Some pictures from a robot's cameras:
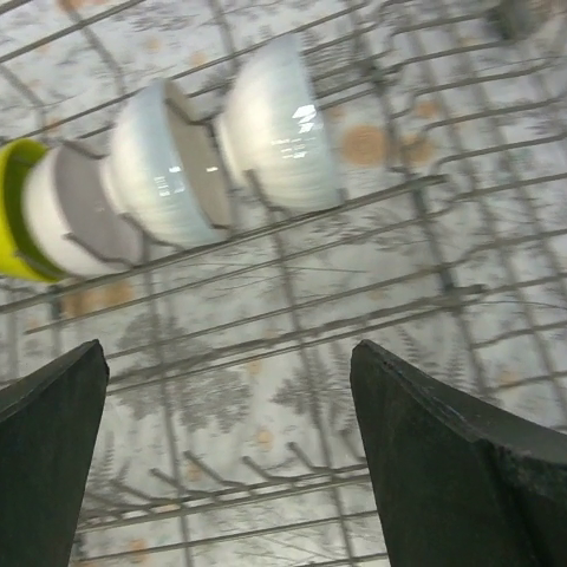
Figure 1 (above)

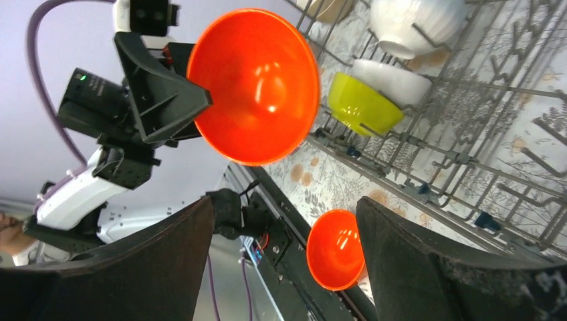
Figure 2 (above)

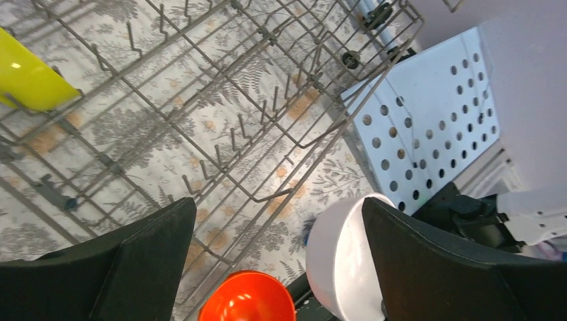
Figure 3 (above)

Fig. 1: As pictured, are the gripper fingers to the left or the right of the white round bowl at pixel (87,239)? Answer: Right.
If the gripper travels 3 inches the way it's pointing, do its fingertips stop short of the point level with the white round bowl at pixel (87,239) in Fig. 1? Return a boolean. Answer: True
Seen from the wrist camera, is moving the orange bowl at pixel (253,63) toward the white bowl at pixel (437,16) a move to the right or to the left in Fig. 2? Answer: Right.
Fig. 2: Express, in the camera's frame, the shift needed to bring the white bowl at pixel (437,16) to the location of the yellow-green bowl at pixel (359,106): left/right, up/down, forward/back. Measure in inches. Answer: Left: 3.3 inches, down: 3.9 inches, forward: 1.2 inches.
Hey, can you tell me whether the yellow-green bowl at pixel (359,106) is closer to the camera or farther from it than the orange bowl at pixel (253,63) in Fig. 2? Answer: Farther.
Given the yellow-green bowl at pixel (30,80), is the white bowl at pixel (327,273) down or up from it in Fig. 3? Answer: Down.
